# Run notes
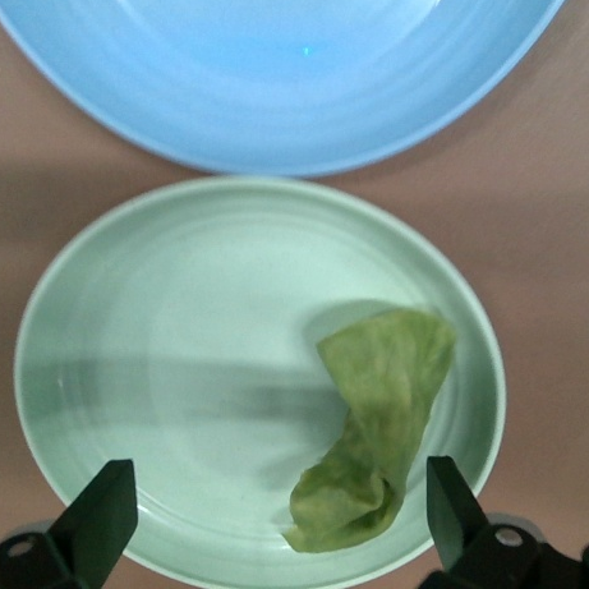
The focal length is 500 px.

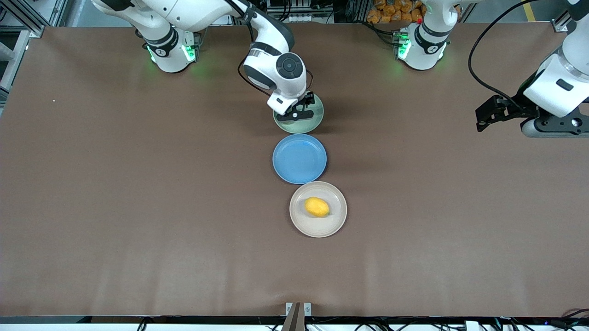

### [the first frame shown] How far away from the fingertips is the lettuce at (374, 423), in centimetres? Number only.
4.8

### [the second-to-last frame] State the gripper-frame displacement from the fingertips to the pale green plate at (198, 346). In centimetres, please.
4.0 to the left, then 2.6 up, then 5.6 forward

